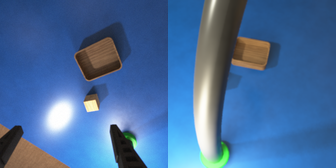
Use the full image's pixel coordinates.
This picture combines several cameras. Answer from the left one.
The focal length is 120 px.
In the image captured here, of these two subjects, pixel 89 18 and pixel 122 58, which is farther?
pixel 122 58

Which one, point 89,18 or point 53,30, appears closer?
point 89,18

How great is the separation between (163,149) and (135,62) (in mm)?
425

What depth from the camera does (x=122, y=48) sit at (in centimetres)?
38.9

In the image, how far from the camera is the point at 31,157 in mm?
2230

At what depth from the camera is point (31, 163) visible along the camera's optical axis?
2.310 m

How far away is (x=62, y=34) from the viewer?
16.25 inches

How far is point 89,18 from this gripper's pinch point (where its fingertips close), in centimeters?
35.8

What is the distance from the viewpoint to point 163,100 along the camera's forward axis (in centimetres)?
42.9

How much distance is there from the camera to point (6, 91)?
0.572 meters

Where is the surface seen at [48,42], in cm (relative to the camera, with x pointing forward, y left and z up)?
(43.5, 12.7, 14.9)

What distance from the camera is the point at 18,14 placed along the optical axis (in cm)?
41.8

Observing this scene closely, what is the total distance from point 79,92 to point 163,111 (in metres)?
0.334

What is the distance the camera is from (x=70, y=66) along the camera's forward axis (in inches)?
17.89

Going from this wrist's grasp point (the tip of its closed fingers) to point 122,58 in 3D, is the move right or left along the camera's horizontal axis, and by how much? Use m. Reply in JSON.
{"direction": "right", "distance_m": 0.149}

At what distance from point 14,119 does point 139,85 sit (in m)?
0.628

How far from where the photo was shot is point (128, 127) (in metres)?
0.511

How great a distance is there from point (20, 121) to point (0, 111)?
0.373 feet

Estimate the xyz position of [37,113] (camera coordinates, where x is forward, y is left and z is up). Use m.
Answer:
(0.589, 0.222, -0.144)

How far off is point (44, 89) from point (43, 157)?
2.156 m

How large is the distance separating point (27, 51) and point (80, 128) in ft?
1.319

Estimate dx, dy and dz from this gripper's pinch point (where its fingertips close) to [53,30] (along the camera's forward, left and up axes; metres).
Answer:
(0.293, 0.087, 0.228)

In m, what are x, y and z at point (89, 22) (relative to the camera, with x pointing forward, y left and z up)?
(0.381, -0.017, 0.194)
